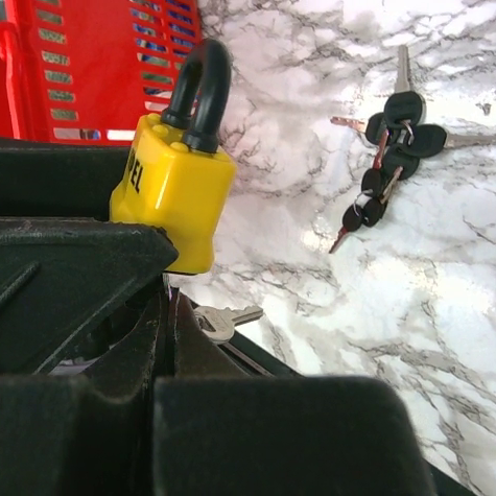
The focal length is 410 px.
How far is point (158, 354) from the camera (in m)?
0.091
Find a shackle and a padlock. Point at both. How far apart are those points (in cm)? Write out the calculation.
Shackle: at (206, 67), depth ≈ 10.2 cm
Padlock: at (176, 183), depth ≈ 10.7 cm
Gap across the image ≈ 2.9 cm
Depth gap = 10.7 − 10.2 = 0.5 cm
Straight-line distance = √(gap across the image² + depth gap²) = √(2.9² + 0.5²) = 2.9 cm
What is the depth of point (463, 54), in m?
0.286
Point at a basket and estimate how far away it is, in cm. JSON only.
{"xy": [69, 72], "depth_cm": 33.2}
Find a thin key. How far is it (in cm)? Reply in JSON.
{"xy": [431, 140], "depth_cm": 30.0}
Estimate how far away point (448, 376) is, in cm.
31.8
